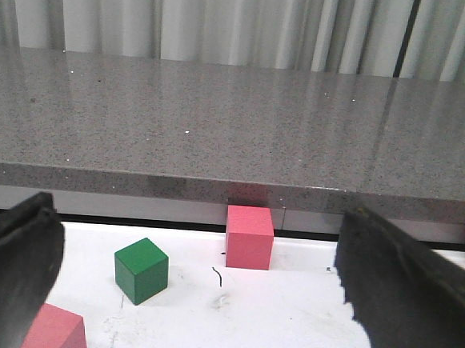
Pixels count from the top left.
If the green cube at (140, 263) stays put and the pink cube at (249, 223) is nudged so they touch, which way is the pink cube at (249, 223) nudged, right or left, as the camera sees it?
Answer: left
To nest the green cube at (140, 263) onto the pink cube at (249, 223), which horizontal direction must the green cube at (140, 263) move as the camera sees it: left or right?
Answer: right
